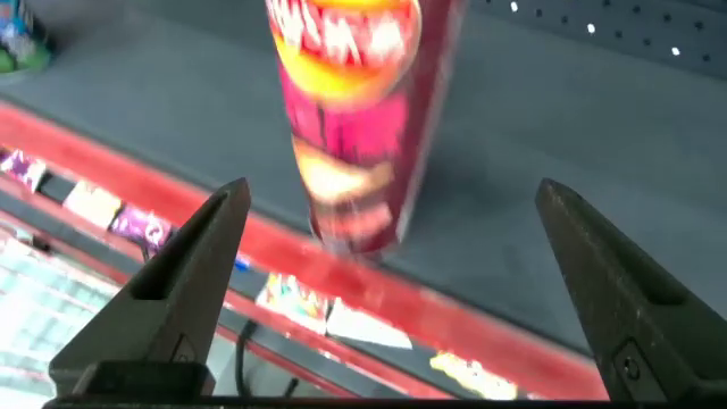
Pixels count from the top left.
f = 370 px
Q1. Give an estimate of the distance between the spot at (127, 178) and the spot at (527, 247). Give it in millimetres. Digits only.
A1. 283

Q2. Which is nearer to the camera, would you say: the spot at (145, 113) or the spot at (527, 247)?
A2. spot at (527, 247)

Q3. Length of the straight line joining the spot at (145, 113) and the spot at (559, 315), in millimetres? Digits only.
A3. 322

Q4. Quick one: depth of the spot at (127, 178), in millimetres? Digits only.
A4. 270

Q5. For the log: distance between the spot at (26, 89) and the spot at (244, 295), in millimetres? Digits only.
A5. 425

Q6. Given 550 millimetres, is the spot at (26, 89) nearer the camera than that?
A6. Yes

